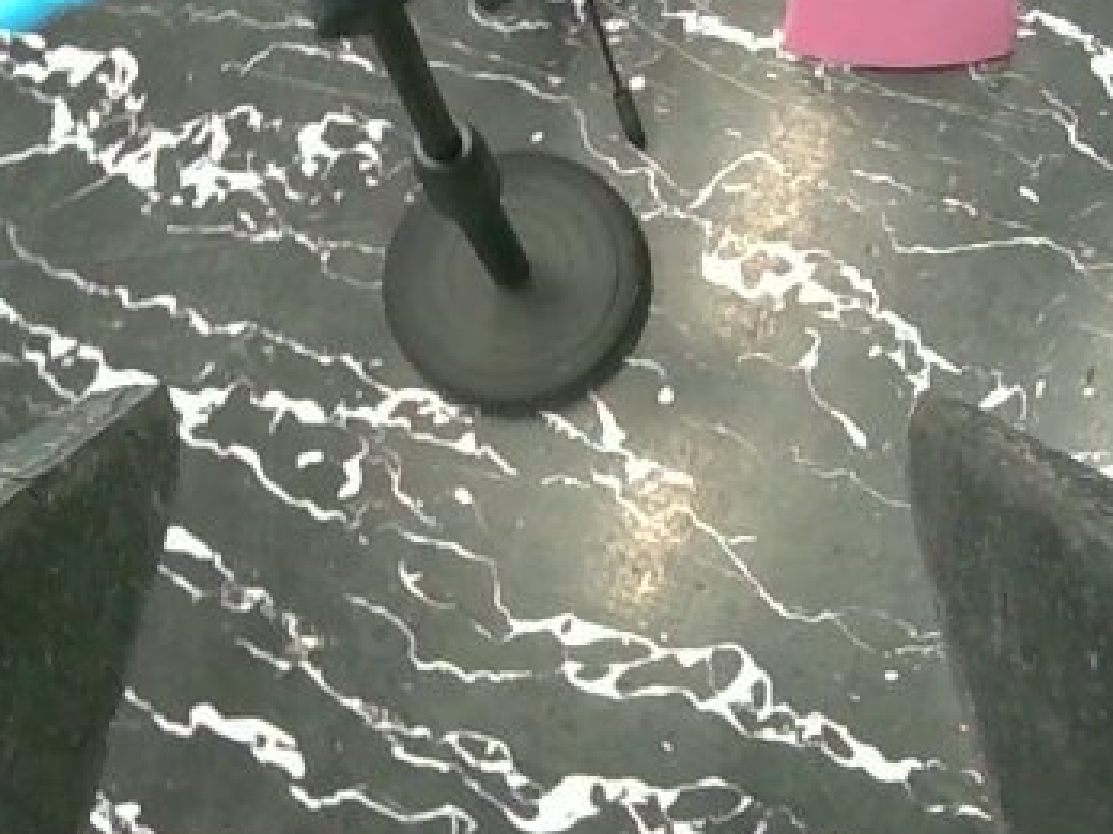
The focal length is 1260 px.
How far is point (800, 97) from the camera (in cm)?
52.6
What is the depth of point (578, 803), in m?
0.465
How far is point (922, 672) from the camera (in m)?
0.455
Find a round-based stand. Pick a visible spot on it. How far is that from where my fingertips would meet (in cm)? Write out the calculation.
Where the fingertips would meet: at (537, 424), depth ~ 14.9 cm
Round-based stand: at (530, 348), depth ~ 50.0 cm
Forward = object depth - fingertip depth = 50.0 - 14.9 = 35.1 cm
Right of the fingertips ~ -0.7 cm
Down from the fingertips ~ 1.3 cm
Distance = sqrt(forward**2 + right**2 + down**2) = sqrt(35.1**2 + (-0.7)**2 + 1.3**2) = 35.1 cm
